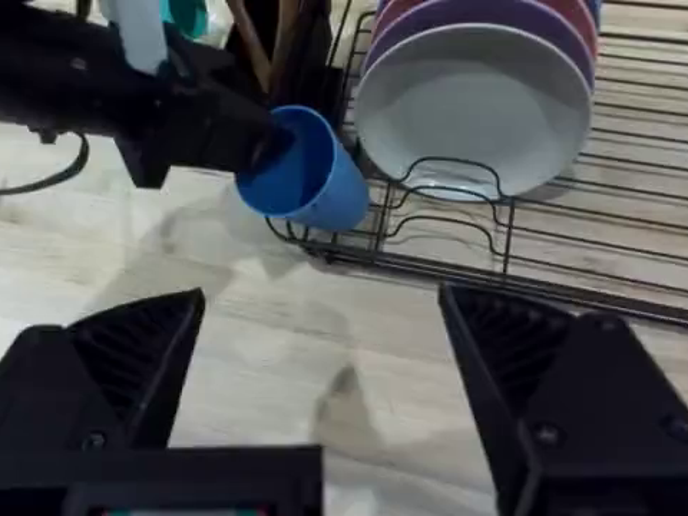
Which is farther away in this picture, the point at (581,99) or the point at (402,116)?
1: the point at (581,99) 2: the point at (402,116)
2
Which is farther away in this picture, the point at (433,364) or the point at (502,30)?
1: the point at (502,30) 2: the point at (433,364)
2
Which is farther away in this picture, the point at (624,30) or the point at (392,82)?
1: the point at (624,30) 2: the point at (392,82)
1
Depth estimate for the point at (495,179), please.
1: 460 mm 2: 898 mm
1
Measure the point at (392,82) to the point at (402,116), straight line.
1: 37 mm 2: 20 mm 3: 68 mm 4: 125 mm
1
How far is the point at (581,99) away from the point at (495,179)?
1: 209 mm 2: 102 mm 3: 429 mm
2
